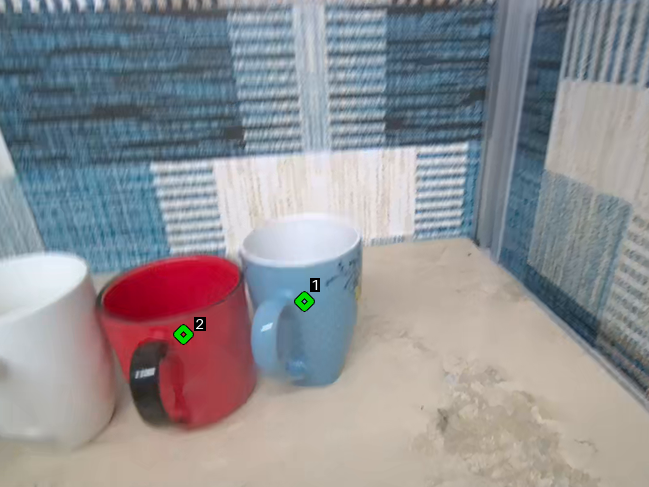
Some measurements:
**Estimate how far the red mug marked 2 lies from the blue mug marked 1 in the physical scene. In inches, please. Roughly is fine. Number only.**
3

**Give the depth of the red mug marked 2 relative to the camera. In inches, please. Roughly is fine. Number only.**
9

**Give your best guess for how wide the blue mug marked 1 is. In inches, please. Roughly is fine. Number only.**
3

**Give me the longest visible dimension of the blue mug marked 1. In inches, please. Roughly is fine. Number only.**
5

